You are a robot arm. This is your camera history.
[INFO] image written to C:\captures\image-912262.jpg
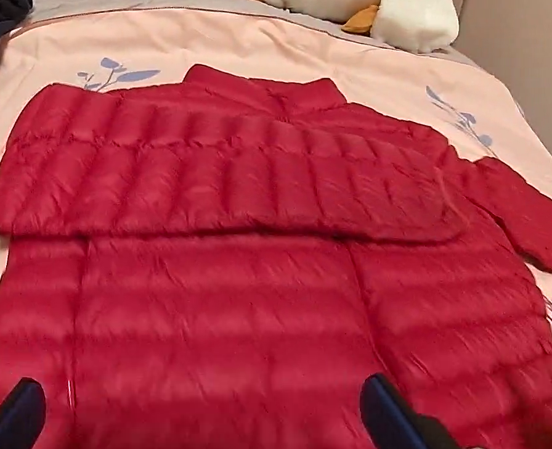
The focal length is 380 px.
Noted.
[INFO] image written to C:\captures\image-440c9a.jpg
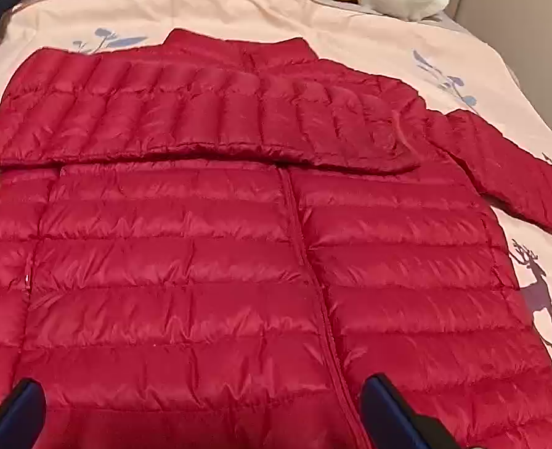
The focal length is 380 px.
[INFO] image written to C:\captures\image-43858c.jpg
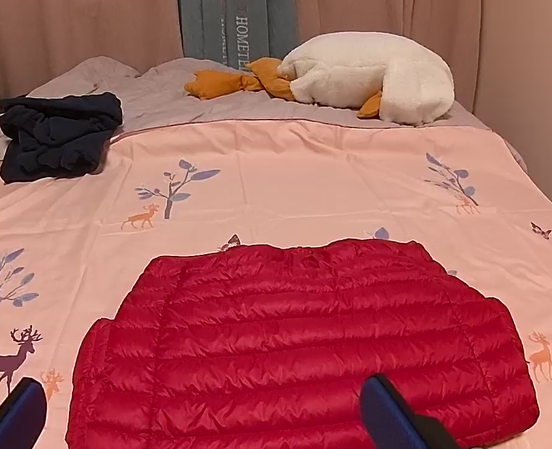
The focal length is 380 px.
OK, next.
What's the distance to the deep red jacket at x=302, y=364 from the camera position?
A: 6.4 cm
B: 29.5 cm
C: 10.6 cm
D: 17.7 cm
B
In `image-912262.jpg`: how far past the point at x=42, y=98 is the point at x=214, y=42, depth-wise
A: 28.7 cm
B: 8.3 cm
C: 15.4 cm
A
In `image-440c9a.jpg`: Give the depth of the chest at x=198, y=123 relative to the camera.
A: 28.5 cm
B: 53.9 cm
A
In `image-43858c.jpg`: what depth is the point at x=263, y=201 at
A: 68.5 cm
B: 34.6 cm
A
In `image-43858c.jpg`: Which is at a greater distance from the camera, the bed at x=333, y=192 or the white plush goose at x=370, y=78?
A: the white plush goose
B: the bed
A
